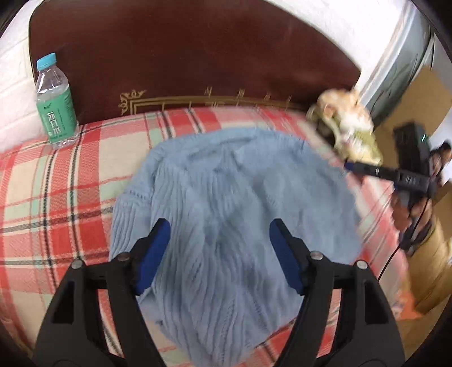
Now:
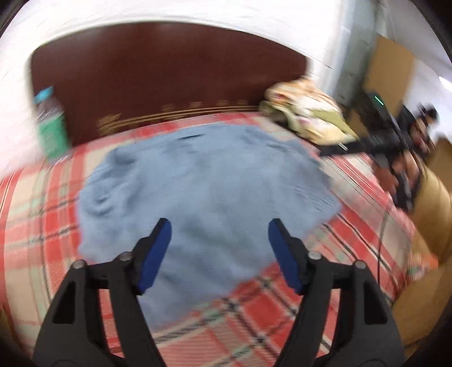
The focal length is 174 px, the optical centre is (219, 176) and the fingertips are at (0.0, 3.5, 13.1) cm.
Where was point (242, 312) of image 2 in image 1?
[268, 345]
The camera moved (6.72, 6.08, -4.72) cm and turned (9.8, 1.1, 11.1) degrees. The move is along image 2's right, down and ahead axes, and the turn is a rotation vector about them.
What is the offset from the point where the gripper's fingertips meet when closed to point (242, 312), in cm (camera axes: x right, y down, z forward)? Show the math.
Match in image 1: (268, 345)
Lens distortion: too large to triangulate
Estimated depth ≈ 12.8 cm
Right of the camera ≈ 2.3 cm
Down from the camera ≈ 13.1 cm
From the fingertips = (right, down, depth) − fingertips = (2.3, 13.1, 12.8) − (0.0, 3.5, 13.1) = (2.3, 9.6, -0.3) cm
Between the fingers? no
